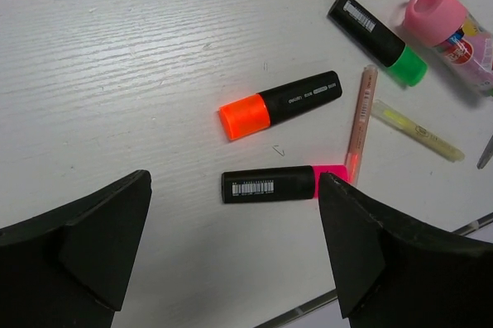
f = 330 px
Laterally, the green cap lies away from the gripper tips by 15 cm to the right.
Depth-wise, along the approach, the green cap lies in front of the fingers by 15 cm.
The orange-capped marker near (249,115) is located 10 cm from the end effector's fingertips.
